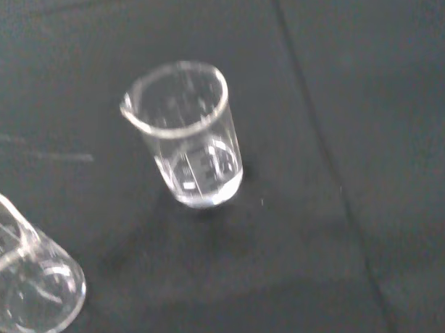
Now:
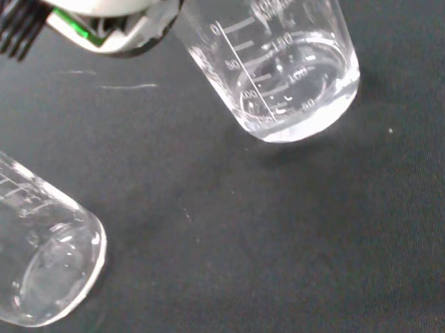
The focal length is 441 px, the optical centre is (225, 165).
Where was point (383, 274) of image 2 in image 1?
[265, 278]
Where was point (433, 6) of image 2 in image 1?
[276, 128]
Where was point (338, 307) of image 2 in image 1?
[246, 297]
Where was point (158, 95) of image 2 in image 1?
[97, 166]
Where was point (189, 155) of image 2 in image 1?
[135, 213]
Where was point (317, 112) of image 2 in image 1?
[222, 190]
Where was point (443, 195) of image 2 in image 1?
[289, 237]
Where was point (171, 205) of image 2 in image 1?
[129, 248]
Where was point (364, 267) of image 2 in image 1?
[256, 276]
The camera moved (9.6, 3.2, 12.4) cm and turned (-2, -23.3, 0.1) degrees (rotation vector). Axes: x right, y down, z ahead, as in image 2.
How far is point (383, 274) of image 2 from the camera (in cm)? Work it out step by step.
In image 1: (265, 278)
Lens distortion: small
Corrected for the turn = (265, 278) rotated by (2, 23.3, -0.1) degrees = (463, 275)
Parallax in x = 463 - 383 = 80 px
Pixels from centre = 463 - 225 = 238 px
Depth = (focal length * move right - pixels from centre * move ahead) / parallax = (441 * 9.6 - 238 * 12.4) / 80 = (4233.6 - 2951.2) / 80 = 1282.4 / 80 = 16.0 cm
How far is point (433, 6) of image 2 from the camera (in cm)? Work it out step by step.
In image 1: (276, 128)
Lens distortion: small
Corrected for the turn = (276, 128) rotated by (2, 23.3, -0.1) degrees = (479, 105)
Parallax in y = 105 - 6 = 99 px
Pixels from centre = 105 - 165 = -60 px
Depth = (focal length * move down - pixels from centre * move ahead) / parallax = (441 * 3.2 - (-60) * 12.4) / 99 = (1411.2 - (-744)) / 99 = 2155.2 / 99 = 21.8 cm
